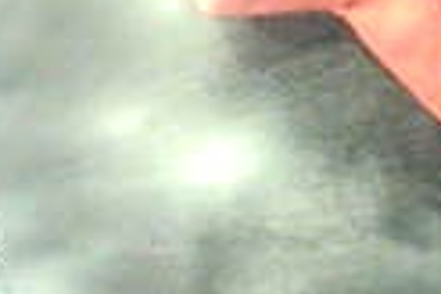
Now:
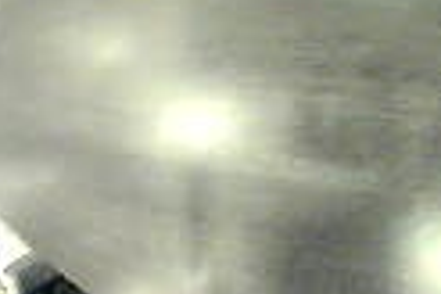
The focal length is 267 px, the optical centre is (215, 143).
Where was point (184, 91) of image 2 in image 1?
[36, 191]
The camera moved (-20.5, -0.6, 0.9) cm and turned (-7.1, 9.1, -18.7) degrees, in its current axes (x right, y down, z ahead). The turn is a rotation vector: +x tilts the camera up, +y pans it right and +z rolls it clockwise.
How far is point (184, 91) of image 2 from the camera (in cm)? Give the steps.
In image 1: (36, 191)
Lens distortion: too large to triangulate
Depth: about 20.9 cm
